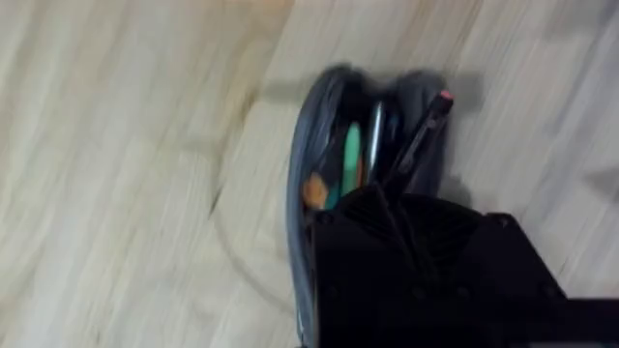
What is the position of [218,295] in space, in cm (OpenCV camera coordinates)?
(-7.7, 10.2, 30.7)

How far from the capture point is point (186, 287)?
1.018 feet

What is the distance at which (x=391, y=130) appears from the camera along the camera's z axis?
0.231 metres

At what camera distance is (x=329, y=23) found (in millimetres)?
289

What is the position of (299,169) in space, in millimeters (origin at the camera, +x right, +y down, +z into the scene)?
(-5, -5, 234)

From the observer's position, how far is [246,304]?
11.95 inches

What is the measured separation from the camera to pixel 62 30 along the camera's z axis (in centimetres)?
32.2

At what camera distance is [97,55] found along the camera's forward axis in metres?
0.317

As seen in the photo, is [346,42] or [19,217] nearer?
[346,42]

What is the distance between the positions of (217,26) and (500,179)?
0.865 ft

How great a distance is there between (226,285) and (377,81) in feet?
0.700

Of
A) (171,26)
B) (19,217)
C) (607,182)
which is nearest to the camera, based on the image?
(607,182)

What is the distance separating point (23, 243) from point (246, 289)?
0.219 m

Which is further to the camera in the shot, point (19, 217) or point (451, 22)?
point (19, 217)

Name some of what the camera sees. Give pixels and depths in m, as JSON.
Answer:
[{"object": "bag", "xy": [301, 164], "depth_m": 0.234}, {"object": "green pen", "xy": [353, 156], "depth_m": 0.236}, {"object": "black pen", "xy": [426, 130], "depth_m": 0.197}]

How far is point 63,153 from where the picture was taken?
323 millimetres

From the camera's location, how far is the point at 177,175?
308 mm
